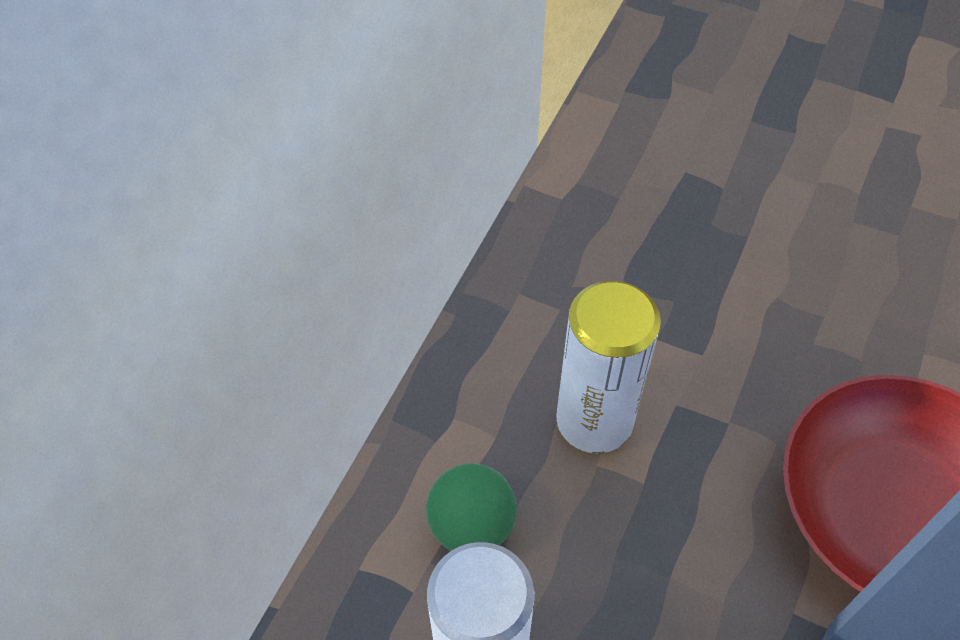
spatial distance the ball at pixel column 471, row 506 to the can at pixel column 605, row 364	11.8 cm
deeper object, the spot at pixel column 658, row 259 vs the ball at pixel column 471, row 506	the spot at pixel column 658, row 259
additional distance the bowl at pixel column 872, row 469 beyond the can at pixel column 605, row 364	9.0 cm
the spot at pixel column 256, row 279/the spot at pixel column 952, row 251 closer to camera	the spot at pixel column 952, row 251
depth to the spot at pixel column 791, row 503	62.1 cm
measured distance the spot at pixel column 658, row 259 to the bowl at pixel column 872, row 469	21.6 cm
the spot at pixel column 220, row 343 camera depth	89.6 cm
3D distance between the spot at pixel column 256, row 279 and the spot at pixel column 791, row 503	51.7 cm
